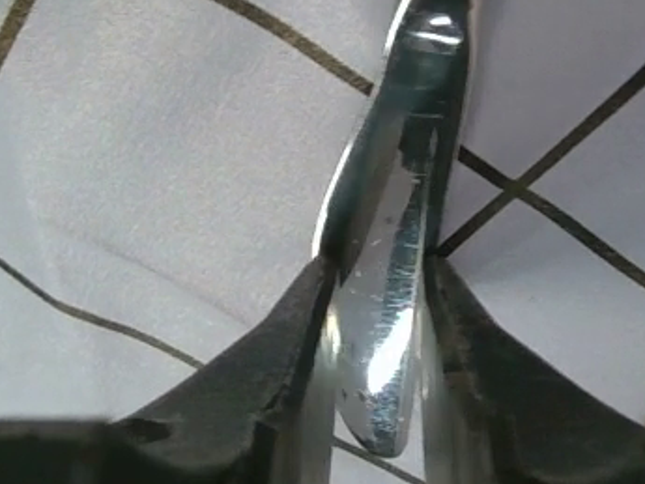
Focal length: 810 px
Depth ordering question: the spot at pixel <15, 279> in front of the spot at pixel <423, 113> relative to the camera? No.
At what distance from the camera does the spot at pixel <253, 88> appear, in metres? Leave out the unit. 0.132
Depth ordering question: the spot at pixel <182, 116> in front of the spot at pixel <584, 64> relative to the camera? No.
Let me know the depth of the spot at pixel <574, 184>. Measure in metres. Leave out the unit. 0.132
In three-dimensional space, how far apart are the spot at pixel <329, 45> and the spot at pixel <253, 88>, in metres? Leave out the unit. 0.016
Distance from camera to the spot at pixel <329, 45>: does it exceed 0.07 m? Yes.
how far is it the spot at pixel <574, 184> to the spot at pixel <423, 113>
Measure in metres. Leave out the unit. 0.030
